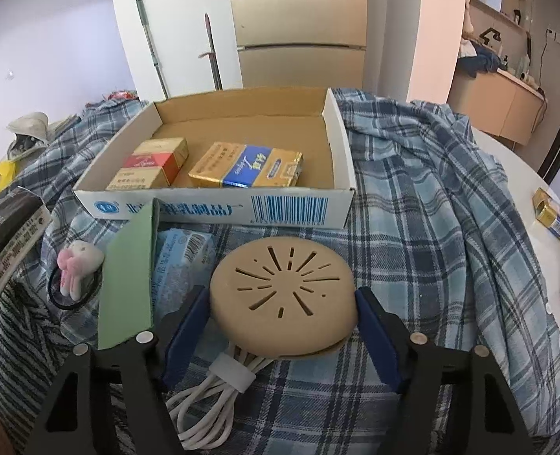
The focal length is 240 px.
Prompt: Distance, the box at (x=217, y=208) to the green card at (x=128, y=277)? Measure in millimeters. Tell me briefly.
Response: Somewhere around 77 millimeters.

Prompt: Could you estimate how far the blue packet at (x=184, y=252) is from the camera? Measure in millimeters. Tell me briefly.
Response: Roughly 133 millimeters.

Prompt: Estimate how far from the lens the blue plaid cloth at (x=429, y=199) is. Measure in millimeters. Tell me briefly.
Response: Looks like 185 millimeters.

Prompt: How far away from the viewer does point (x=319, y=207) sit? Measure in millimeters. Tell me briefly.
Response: Looks like 156 millimeters.

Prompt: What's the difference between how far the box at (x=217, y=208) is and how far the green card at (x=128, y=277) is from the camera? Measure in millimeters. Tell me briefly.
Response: 41 millimeters behind.

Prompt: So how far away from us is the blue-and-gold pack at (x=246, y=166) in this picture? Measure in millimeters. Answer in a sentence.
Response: It's about 196 millimeters away.

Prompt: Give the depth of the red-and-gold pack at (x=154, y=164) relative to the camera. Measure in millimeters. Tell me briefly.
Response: 200 millimeters from the camera.

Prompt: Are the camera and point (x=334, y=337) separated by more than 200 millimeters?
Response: No.

